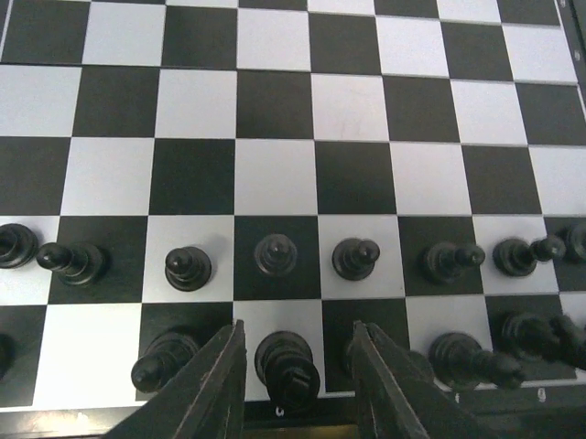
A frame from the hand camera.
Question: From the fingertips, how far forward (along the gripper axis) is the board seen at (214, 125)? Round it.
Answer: 7 centimetres.

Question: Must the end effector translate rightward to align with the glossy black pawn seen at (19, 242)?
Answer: No.

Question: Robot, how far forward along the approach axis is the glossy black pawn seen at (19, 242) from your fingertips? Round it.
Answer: 3 centimetres.

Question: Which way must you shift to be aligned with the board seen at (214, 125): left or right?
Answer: Left.

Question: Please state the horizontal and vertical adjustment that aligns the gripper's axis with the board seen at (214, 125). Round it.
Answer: 3 centimetres to the left and 4 centimetres up.

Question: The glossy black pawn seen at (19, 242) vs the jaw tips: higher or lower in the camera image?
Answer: Higher.

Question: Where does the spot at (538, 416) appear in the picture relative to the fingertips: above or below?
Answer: Below.

